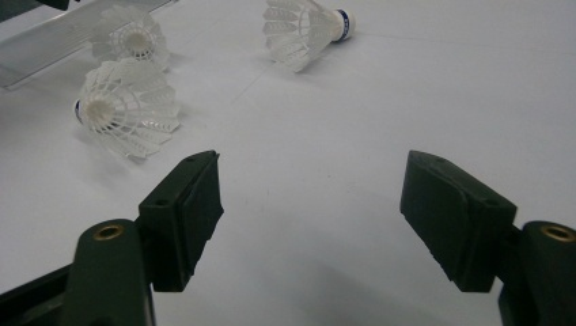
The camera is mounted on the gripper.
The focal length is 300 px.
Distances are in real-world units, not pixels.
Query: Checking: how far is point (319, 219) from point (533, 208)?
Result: 4.0 inches
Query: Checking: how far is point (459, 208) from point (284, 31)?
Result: 9.1 inches
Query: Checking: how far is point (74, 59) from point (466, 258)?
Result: 16.0 inches
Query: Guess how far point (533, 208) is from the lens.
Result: 5.5 inches
